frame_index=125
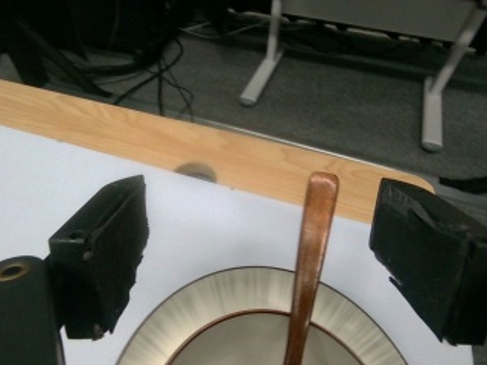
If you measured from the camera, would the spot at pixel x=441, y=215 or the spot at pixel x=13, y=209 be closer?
The spot at pixel x=441, y=215.

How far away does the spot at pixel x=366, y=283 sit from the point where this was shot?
10.6 inches.

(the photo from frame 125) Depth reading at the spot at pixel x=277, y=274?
9.3 inches.

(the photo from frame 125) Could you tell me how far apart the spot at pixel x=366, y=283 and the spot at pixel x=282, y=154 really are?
6.9 inches.

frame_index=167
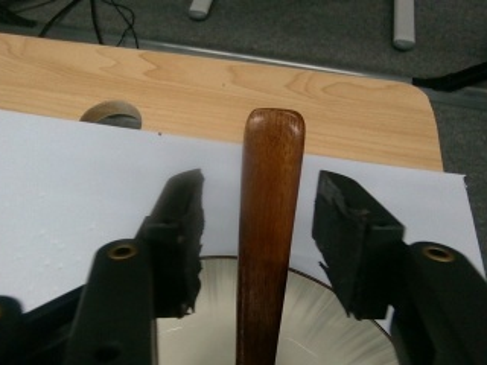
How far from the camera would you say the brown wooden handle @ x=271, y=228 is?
3.2 inches.

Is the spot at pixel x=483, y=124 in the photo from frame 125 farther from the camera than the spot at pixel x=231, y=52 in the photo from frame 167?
Yes.

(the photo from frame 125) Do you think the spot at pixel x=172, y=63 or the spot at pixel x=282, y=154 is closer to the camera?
The spot at pixel x=282, y=154.

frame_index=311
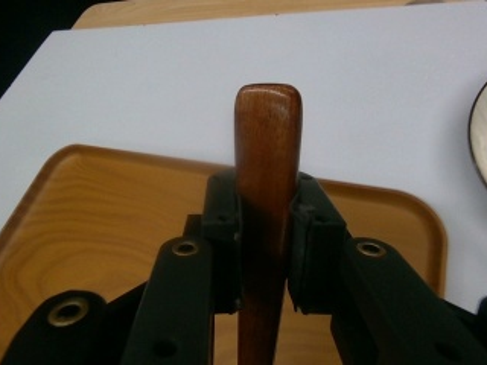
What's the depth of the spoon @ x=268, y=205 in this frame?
3.4 inches.

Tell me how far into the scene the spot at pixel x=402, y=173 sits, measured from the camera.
9.9 inches.

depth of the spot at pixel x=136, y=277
10.4 inches.

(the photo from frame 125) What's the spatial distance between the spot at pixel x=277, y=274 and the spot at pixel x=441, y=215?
6.7 inches.

